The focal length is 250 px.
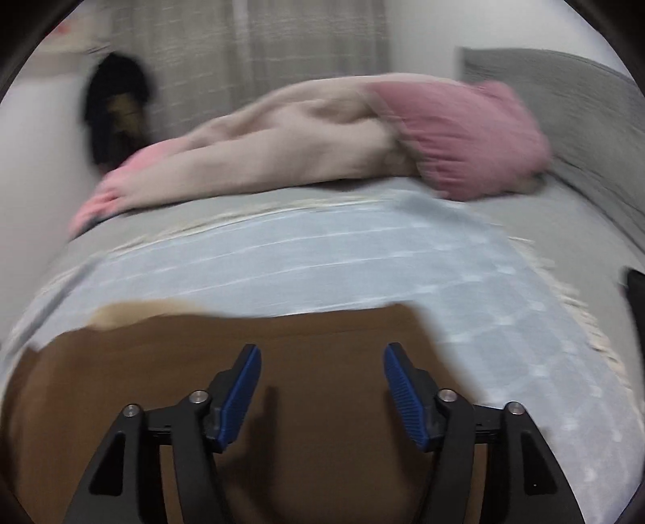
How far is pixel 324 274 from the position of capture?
0.30m

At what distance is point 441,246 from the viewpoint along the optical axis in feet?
1.08

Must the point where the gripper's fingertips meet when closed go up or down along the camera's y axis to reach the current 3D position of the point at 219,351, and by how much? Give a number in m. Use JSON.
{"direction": "down", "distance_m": 0.026}

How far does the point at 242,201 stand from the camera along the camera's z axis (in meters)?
0.49

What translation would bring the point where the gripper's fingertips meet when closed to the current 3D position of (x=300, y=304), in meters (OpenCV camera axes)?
(-0.027, -0.011, 0.137)

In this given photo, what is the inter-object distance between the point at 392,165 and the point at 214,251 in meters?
0.47

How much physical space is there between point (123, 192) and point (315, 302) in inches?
29.42

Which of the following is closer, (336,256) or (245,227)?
(336,256)

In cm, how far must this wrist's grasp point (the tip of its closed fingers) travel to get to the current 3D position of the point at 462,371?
14.1

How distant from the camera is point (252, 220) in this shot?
16.31 inches

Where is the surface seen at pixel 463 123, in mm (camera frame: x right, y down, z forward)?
(338, -381, 446)

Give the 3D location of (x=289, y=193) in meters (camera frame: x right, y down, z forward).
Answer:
(-0.073, -0.182, 0.498)

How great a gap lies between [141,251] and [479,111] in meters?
0.90

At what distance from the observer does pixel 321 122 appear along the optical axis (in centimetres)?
54.5

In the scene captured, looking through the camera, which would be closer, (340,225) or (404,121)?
(340,225)

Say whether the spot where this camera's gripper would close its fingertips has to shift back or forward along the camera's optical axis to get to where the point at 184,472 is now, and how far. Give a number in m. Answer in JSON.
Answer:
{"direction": "back", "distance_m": 0.087}

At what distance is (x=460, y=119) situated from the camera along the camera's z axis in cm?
45.1

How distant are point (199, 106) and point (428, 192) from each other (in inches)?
79.76

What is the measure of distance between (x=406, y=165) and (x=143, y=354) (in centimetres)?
65.5

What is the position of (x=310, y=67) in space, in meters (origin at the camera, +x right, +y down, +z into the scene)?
(-0.117, -1.751, 1.477)

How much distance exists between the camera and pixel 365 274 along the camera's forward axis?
293mm

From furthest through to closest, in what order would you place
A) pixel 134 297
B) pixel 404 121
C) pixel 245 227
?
pixel 404 121, pixel 245 227, pixel 134 297

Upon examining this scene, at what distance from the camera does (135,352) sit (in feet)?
0.62

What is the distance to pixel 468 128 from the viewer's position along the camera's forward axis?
0.44 metres

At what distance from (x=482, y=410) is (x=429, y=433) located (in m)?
0.03

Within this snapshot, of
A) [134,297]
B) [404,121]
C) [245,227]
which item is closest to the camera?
[134,297]
